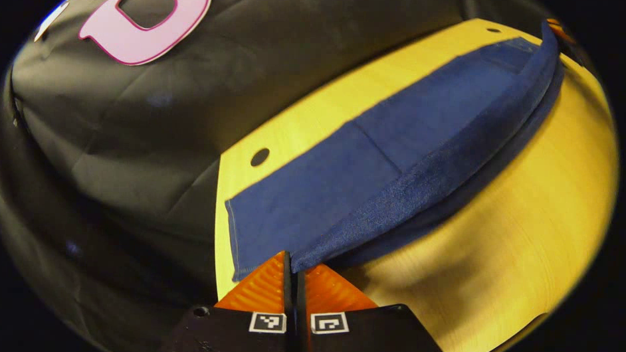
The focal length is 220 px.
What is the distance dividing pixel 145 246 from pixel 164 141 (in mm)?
384

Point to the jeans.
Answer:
(380, 159)

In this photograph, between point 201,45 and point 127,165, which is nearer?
point 201,45

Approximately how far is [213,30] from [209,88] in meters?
0.149

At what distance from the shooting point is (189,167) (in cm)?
53.3

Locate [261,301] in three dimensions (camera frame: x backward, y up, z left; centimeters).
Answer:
(-7.9, -6.5, 2.2)

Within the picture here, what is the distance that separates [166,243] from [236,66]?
0.643 metres

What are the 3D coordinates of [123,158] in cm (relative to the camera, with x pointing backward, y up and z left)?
(-40.8, 5.0, 51.5)

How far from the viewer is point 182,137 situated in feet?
1.511

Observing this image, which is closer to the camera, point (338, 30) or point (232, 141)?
point (338, 30)

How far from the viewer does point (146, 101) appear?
34.7cm

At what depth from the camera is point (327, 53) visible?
41.4 cm

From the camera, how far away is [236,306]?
0.237ft

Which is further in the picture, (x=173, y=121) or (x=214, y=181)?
(x=214, y=181)

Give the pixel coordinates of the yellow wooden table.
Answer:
(525,245)

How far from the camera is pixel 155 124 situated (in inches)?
15.70

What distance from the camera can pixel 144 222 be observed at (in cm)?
53.1

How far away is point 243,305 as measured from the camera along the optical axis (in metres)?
0.074

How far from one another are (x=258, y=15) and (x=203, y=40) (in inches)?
4.94
